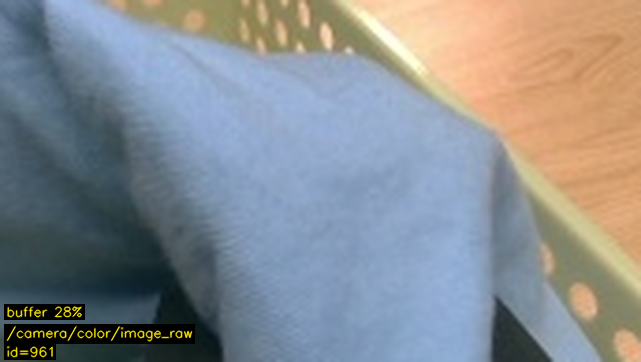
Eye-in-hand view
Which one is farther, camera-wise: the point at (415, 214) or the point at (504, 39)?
The point at (504, 39)

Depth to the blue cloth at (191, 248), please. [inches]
Approximately 3.2 inches

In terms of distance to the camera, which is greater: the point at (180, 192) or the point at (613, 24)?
The point at (613, 24)

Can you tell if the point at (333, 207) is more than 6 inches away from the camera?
No

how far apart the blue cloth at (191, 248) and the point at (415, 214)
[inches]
Approximately 0.9 inches

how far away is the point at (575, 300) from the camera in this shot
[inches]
Approximately 7.6 inches

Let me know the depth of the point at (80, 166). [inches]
Approximately 3.6 inches

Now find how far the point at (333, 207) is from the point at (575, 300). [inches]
Approximately 4.9 inches

